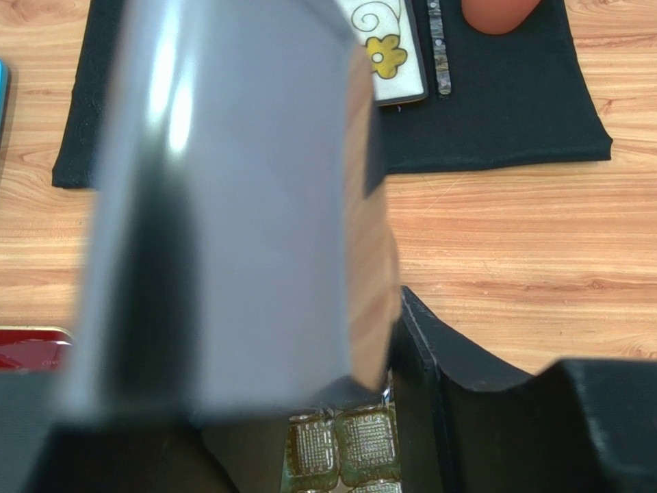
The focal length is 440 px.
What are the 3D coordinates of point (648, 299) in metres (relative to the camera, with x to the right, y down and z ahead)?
(0.250, 0.041, 0.334)

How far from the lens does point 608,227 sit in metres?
0.353

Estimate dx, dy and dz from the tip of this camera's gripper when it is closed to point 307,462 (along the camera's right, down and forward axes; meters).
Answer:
(-0.017, 0.114, 0.118)

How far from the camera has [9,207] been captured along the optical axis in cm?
37.6

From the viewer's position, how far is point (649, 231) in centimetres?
35.2

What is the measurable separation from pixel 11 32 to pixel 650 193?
610 mm

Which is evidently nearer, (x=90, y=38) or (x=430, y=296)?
(x=430, y=296)

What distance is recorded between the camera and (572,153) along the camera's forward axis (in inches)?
14.06

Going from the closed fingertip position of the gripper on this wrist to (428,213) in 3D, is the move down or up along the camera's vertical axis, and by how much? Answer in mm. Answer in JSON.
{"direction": "up", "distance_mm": 43}

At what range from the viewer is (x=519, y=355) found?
324mm

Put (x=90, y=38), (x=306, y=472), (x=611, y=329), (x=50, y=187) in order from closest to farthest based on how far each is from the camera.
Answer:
1. (x=306, y=472)
2. (x=611, y=329)
3. (x=50, y=187)
4. (x=90, y=38)

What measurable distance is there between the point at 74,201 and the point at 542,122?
15.86 inches

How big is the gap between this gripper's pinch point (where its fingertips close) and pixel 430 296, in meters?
0.206

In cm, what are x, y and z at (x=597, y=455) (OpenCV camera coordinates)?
(1.8, 1.4, 2.9)

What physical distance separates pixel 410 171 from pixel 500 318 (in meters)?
0.138

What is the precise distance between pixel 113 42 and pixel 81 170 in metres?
0.137

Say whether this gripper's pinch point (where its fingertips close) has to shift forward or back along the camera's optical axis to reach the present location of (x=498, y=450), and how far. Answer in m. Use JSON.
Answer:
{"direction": "back", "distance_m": 0.106}

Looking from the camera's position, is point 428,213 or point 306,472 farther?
point 428,213

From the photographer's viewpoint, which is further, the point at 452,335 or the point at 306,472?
the point at 306,472

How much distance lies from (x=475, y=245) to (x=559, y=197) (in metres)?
0.086

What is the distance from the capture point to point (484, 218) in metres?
0.359

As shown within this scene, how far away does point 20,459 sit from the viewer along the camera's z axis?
1.20 inches

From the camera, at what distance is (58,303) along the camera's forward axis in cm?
34.8

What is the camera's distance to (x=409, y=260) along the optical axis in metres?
0.350

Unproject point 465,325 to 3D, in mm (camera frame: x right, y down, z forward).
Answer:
(104, 60, 332)

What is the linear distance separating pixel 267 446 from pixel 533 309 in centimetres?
30.3

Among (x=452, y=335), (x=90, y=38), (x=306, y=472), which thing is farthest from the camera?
(x=90, y=38)
